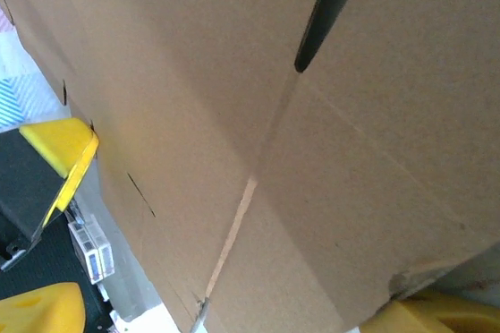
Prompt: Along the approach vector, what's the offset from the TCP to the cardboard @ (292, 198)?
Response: 0.017 meters

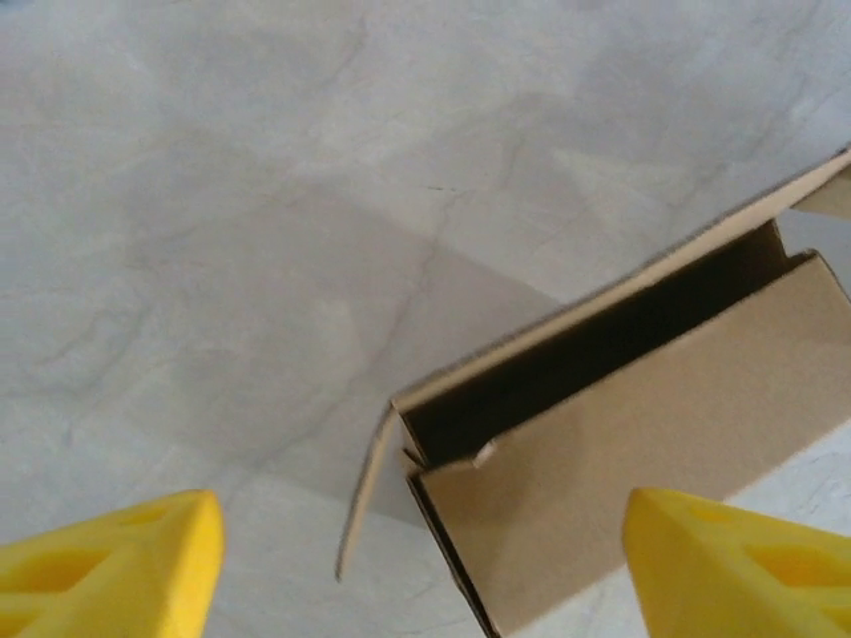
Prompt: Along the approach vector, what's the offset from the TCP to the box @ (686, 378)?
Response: 0.061 meters

